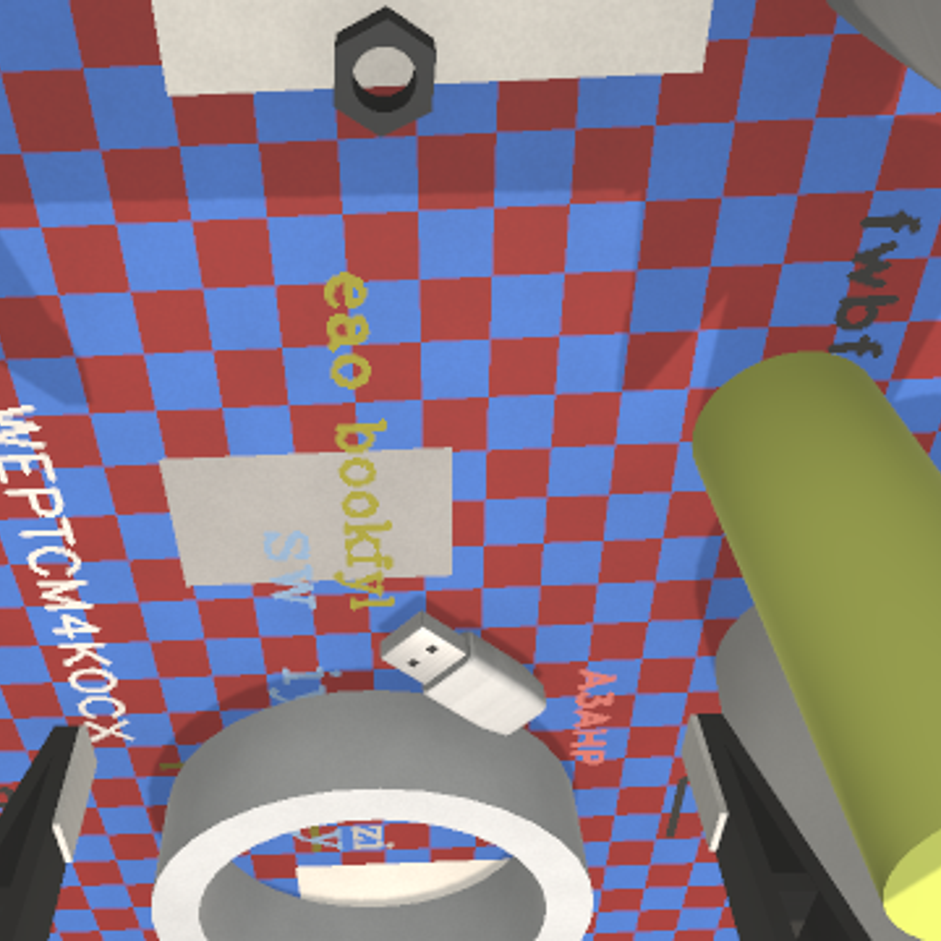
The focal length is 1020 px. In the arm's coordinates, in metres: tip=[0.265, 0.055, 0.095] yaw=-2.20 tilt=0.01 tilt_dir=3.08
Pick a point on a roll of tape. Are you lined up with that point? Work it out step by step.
Roll of tape: pixel (369, 777)
Going straight down, the gripper lands at: (381, 481)
Offset right in the picture ~ -0.004 m
Offset up in the picture ~ -0.056 m
Picture right, in the arm's axes = (cos(yaw), sin(yaw)) = (cos(-2.20), sin(-2.20)) = (-0.589, -0.808)
Picture up, in the arm's axes = (-sin(yaw), cos(yaw)) = (0.808, -0.589)
Move = offset right * picture right + offset up * picture up = -0.004 * (-0.589, -0.808) + (-0.056) * (0.808, -0.589) = (-0.043, 0.036) m
Target = tip + move = (0.265, 0.055) + (-0.043, 0.036) = (0.222, 0.091) m
Distance to move = sqrt((-0.043)**2 + 0.036**2) = 0.056 m
Lined up (within 0.02 m)? 0.056 >= 0.02, so no
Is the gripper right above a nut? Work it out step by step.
Nut: pixel (406, 98)
Going straight down, the gripper lands at: (381, 481)
Offset right in the picture ~ 0.004 m
Offset up in the picture ~ 0.067 m
Picture right, in the arm's axes = (cos(yaw), sin(yaw)) = (cos(-2.20), sin(-2.20)) = (-0.589, -0.808)
Picture up, in the arm's axes = (-sin(yaw), cos(yaw)) = (0.808, -0.589)
Move = offset right * picture right + offset up * picture up = 0.004 * (-0.589, -0.808) + 0.067 * (0.808, -0.589) = (0.052, -0.043) m
Target = tip + move = (0.265, 0.055) + (0.052, -0.043) = (0.317, 0.012) m
Distance to move = sqrt(0.052**2 + (-0.043)**2) = 0.067 m
Lined up (within 0.02 m)? 0.067 >= 0.02, so no
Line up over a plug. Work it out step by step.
Plug: pixel (466, 673)
Going straight down, the gripper lands at: (381, 481)
Offset right in the picture ~ 0.015 m
Offset up in the picture ~ -0.041 m
Picture right, in the arm's axes = (cos(yaw), sin(yaw)) = (cos(-2.20), sin(-2.20)) = (-0.589, -0.808)
Picture up, in the arm's axes = (-sin(yaw), cos(yaw)) = (0.808, -0.589)
Move = offset right * picture right + offset up * picture up = 0.015 * (-0.589, -0.808) + (-0.041) * (0.808, -0.589) = (-0.042, 0.012) m
Target = tip + move = (0.265, 0.055) + (-0.042, 0.012) = (0.223, 0.067) m
Distance to move = sqrt((-0.042)**2 + 0.012**2) = 0.044 m
Lined up before moving (within 0.02 m)? 0.044 >= 0.02, so no
